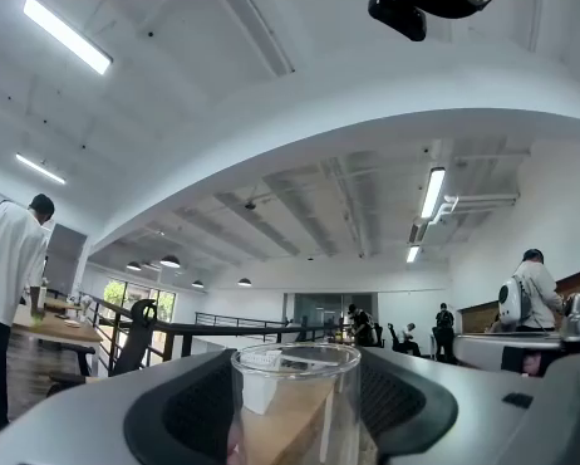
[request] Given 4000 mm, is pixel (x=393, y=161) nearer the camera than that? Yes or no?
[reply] yes
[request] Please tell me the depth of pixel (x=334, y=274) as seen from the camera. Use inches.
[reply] 268.4 in
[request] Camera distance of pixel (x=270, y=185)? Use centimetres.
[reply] 375.3 cm
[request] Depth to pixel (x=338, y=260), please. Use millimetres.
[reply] 6964 mm
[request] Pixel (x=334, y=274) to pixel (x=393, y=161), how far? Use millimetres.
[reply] 4872 mm
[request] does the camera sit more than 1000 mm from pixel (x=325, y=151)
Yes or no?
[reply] yes
